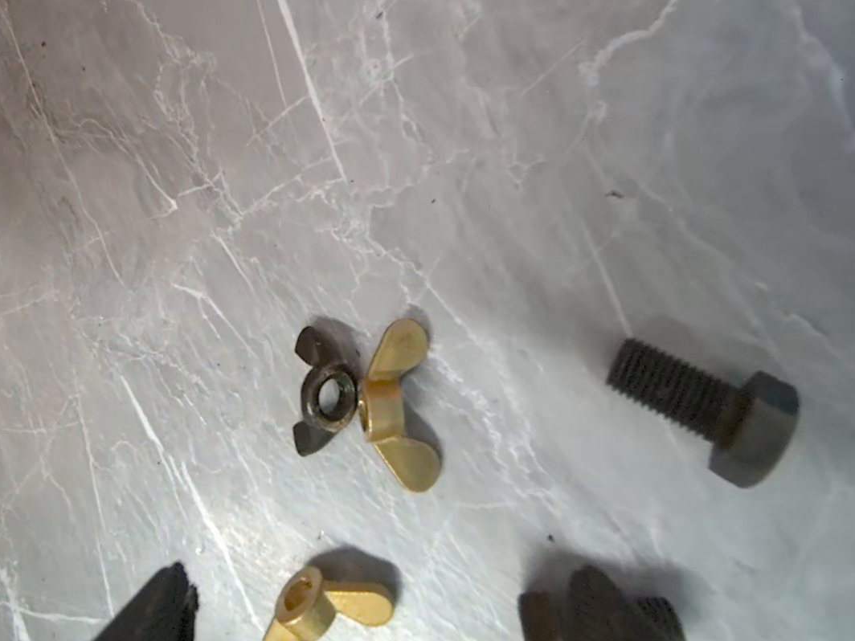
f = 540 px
[request] If tape were laid horizontally from the left edge of the picture, which would it reach only using more tape, the black wing nut seen at (321,394) or the stubby black bolt seen at (709,408)?
[reply] the stubby black bolt
[request] Suppose the frame gets spun around a half turn. Would the stubby black bolt seen at (709,408) then be to the left or right of the black wing nut seen at (321,394)?
[reply] left
